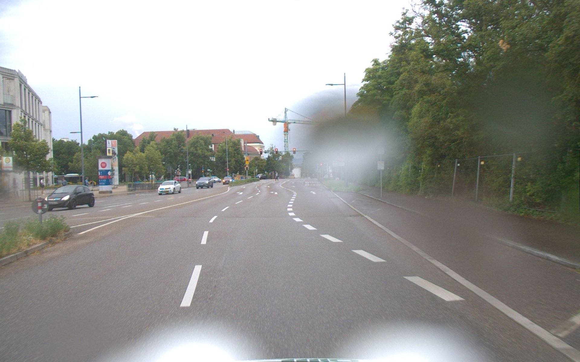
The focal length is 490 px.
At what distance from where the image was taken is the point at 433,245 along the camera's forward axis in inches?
417

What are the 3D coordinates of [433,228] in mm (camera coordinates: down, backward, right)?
(1365, -13803, 3934)

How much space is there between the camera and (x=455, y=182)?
24.8 meters

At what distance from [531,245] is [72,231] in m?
11.5

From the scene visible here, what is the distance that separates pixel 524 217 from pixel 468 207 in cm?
456

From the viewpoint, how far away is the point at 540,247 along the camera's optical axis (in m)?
9.30

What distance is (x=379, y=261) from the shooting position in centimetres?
890

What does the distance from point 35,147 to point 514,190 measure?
1455 inches

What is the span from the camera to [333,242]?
11.5 m

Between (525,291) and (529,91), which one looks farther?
(529,91)

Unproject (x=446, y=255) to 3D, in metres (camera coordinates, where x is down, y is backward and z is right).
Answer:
(1.41, -9.33, 2.90)

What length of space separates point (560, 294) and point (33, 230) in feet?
36.2

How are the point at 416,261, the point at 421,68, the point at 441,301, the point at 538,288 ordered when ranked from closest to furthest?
the point at 441,301 < the point at 538,288 < the point at 416,261 < the point at 421,68

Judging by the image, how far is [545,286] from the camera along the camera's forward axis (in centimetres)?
663

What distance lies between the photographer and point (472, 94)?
2175cm

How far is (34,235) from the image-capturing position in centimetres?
1097

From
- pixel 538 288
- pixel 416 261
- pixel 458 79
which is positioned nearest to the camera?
pixel 538 288

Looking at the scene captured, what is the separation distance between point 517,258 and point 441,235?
3388 mm

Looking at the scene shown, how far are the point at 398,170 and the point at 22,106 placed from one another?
55.2 m

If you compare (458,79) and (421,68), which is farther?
(458,79)

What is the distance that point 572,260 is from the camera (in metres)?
7.93

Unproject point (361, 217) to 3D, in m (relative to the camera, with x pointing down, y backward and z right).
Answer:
(1.43, -18.51, 2.51)

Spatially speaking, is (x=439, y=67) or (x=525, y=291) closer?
(x=525, y=291)
